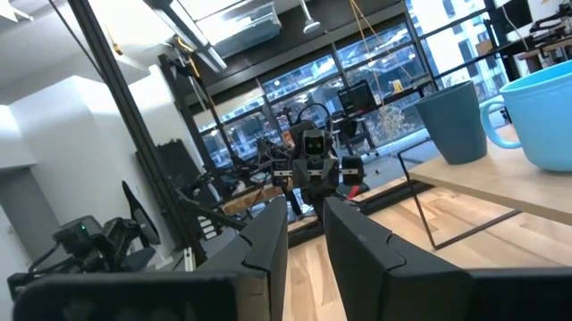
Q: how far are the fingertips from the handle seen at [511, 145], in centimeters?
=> The fingertips are 33.1 centimeters from the handle seen at [511, 145].
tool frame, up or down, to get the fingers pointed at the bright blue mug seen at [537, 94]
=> In the gripper frame, the vertical direction toward the bright blue mug seen at [537, 94] is up.
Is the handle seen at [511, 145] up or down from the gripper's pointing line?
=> In the tool frame, the vertical direction toward the handle seen at [511, 145] is down.
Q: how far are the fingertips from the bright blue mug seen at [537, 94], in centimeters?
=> The fingertips are 27.0 centimeters from the bright blue mug seen at [537, 94].
